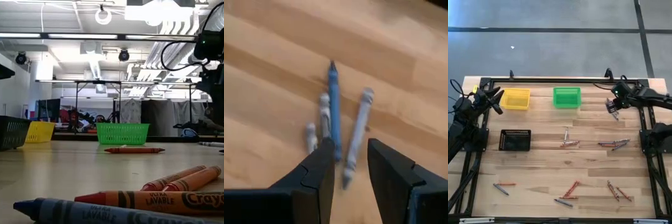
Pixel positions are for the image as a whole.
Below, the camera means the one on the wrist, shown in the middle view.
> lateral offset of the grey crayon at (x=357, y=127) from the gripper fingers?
Right 1.0 centimeters.
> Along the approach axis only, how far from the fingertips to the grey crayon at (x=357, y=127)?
7.2 centimeters.
